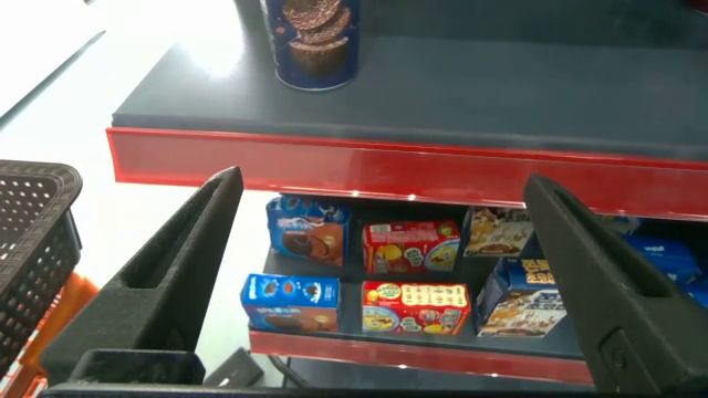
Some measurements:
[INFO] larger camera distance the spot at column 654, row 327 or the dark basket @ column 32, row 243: The dark basket @ column 32, row 243.
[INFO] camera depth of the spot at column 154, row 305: 0.074 m.
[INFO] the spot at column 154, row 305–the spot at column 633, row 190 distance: 0.258 m.
